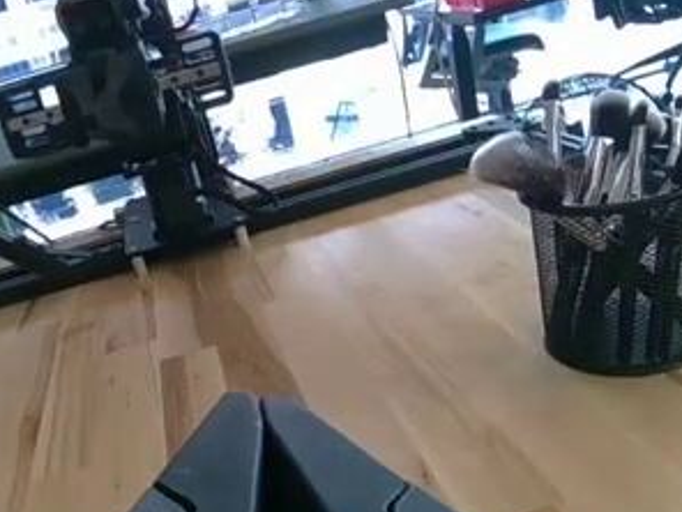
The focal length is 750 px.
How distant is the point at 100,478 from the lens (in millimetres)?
415

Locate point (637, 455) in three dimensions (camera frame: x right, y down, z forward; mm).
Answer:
(132, 92, 368)

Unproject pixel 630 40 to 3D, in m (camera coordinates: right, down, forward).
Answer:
(1.218, -0.927, 3.583)

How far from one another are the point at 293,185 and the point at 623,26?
3.129 meters

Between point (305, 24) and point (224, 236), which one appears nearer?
point (224, 236)

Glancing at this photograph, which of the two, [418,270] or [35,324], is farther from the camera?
[35,324]

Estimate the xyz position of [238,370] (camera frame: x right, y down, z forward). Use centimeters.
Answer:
(-7.0, 7.8, 50.7)

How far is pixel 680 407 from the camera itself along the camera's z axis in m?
0.396

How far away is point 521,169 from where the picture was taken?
41.8 cm

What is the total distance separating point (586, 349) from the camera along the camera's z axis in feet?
1.426

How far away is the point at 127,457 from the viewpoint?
0.431 meters

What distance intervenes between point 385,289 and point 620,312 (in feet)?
0.644

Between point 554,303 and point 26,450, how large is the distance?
1.096 feet

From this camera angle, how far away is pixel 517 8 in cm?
253.2

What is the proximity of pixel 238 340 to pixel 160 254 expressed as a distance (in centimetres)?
22.6

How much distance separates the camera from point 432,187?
778 millimetres

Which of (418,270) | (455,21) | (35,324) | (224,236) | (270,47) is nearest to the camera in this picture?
(418,270)

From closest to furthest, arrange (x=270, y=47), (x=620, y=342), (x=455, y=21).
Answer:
(x=620, y=342)
(x=270, y=47)
(x=455, y=21)

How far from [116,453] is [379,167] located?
0.476 m

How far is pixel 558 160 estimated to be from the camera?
41.5cm

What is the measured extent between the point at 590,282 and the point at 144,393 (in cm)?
28.4

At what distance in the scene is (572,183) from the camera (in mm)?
415

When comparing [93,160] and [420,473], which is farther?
[93,160]
